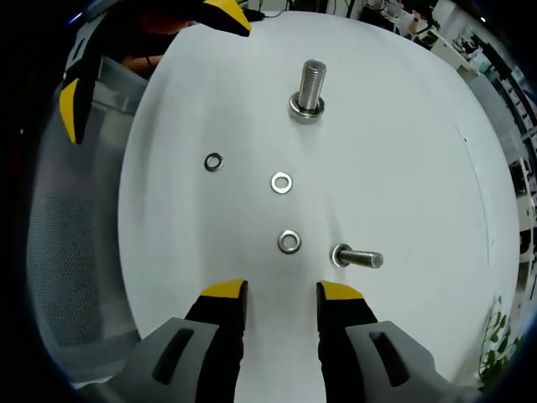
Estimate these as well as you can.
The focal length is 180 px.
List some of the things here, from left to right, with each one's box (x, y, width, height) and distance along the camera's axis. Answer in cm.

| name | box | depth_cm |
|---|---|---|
| metal bolt | [289, 60, 37, 59] | 14.6 |
| metal washer | [289, 92, 36, 28] | 15.4 |
| metal bolt | [331, 243, 52, 26] | 13.1 |
| metal washer | [331, 243, 21, 24] | 14.0 |

